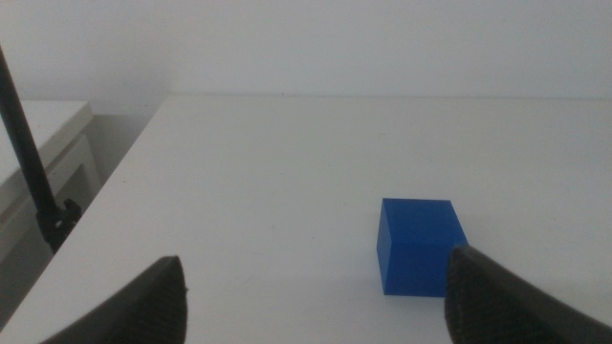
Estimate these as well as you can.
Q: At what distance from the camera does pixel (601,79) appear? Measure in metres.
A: 0.603
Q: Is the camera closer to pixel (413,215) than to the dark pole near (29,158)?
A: yes
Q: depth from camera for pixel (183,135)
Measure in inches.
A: 20.9
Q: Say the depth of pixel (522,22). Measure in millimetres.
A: 564
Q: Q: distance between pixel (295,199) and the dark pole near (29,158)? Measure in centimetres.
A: 25.2
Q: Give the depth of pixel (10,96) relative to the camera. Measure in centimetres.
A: 36.9
